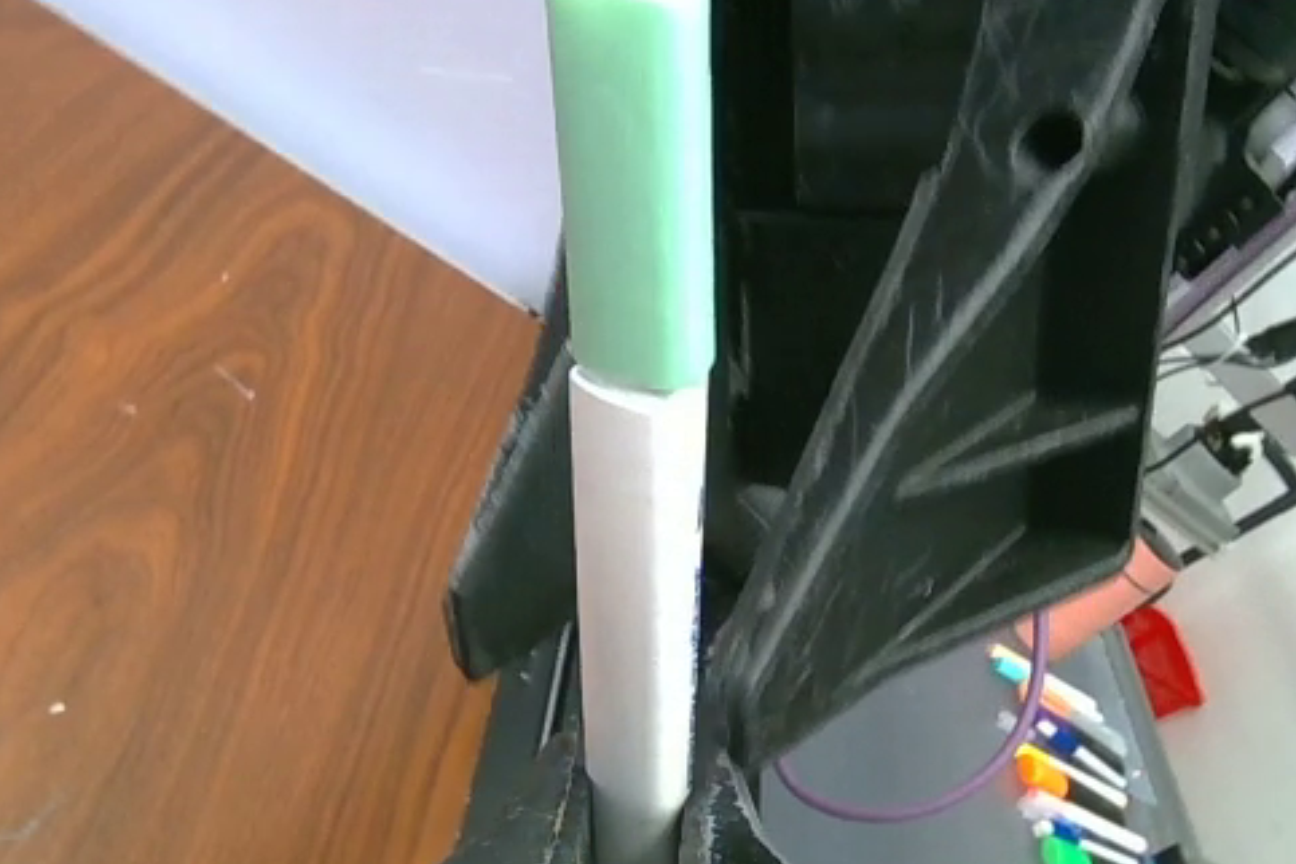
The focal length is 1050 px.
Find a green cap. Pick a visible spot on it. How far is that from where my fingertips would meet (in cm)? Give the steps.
Where the fingertips would meet: pixel (643, 764), depth ≈ 14.8 cm
Green cap: pixel (626, 20), depth ≈ 7.3 cm
Forward = object depth − fingertip depth = 7.3 − 14.8 = -7.5 cm
Right of the fingertips ≈ 0.3 cm
Down from the fingertips ≈ -6.5 cm
Total distance = √(forward² + right² + down²) = √((-7.5)² + 0.3² + (-6.5)²) = 9.9 cm
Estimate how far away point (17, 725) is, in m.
0.366
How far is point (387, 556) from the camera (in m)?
0.524
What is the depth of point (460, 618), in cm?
13.7
